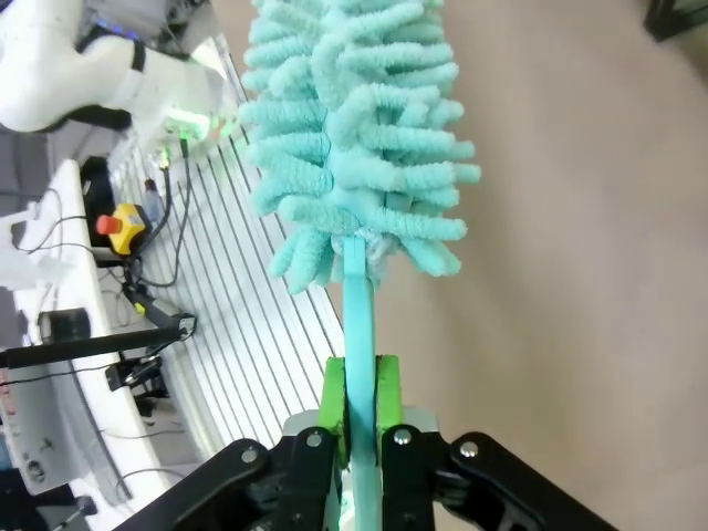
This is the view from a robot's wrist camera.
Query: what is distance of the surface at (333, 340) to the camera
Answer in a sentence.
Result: The z-distance from the camera to the surface at (333, 340) is 56.5 centimetres.
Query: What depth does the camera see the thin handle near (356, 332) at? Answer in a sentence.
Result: The thin handle near (356, 332) appears at a camera distance of 11.7 centimetres.
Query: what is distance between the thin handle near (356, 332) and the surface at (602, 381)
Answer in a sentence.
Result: Going straight from the thin handle near (356, 332) to the surface at (602, 381) covers 28.6 centimetres.
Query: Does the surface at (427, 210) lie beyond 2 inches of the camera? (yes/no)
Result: yes
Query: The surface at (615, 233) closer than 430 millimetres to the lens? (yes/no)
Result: yes
